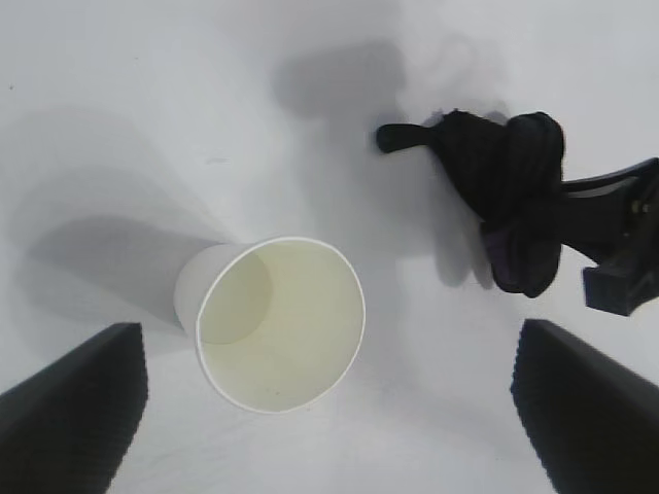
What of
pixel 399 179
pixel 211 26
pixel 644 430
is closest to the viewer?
pixel 644 430

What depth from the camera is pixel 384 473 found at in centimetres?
32.3

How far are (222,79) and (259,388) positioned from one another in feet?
0.48

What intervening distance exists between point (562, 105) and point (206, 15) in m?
0.26

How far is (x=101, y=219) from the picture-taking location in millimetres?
234

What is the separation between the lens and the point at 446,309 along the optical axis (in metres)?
0.34

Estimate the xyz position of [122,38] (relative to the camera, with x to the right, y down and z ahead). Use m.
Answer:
(-0.094, -0.085, 0.235)

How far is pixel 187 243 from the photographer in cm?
25.4

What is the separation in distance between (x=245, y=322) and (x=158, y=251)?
0.187 ft

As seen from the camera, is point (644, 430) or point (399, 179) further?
point (399, 179)

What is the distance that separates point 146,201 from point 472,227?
0.675 feet

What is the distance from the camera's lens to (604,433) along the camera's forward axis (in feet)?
0.29

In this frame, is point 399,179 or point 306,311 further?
point 399,179

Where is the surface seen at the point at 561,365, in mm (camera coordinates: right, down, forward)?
(43, 25, 103)

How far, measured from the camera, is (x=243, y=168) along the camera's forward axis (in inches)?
10.50

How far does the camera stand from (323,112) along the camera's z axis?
289 mm

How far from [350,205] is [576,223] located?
0.12 m

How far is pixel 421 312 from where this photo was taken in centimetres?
33.2

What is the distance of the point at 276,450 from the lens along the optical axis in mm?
284

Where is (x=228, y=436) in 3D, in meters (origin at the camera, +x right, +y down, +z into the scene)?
(-0.054, 0.103, 0.269)

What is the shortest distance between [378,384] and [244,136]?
0.538 ft

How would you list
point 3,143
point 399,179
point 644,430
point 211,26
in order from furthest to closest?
point 399,179 > point 211,26 > point 3,143 > point 644,430

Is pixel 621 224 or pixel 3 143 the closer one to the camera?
pixel 3 143
